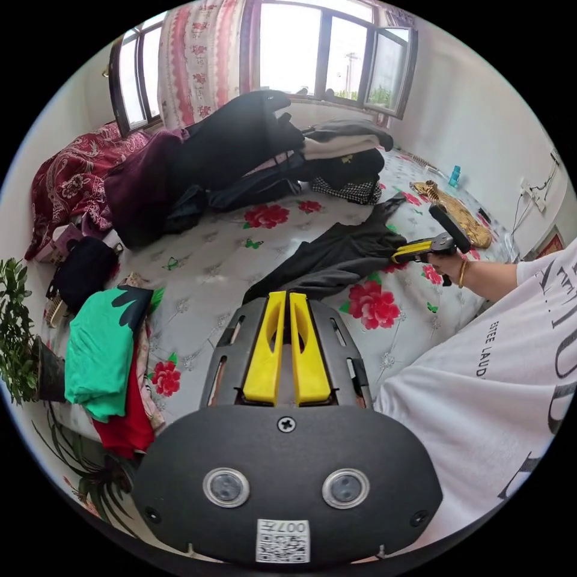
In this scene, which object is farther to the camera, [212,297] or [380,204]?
[380,204]

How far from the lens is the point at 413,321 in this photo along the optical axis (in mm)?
324

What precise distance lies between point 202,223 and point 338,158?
1.660ft

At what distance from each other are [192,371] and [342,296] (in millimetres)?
343

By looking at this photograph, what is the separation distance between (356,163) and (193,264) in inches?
24.37

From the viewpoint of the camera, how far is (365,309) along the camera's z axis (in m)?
0.34

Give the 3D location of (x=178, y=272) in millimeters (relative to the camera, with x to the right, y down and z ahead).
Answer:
(-292, -53, 385)

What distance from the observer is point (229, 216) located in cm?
49.6

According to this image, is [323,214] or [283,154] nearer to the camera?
[283,154]

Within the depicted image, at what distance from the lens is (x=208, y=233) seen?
1.494 ft

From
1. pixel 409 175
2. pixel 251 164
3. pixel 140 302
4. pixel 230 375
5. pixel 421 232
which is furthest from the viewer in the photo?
pixel 409 175

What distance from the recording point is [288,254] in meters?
0.42

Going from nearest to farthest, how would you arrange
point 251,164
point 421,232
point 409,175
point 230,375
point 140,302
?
point 230,375 < point 140,302 < point 251,164 < point 421,232 < point 409,175

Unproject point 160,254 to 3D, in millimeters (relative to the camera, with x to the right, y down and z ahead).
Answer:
(-393, -116, 416)

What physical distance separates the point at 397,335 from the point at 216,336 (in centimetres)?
37.5

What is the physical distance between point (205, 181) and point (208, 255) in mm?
218

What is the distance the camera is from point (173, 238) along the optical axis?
45.0 centimetres

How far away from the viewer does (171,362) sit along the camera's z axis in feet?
0.91

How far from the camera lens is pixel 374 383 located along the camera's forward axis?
0.871 ft

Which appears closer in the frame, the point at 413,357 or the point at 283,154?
the point at 413,357

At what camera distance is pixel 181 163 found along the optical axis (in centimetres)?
30.6

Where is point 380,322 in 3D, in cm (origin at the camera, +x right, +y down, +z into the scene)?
(19.0, 6.3, 32.4)

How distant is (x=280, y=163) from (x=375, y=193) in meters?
0.36
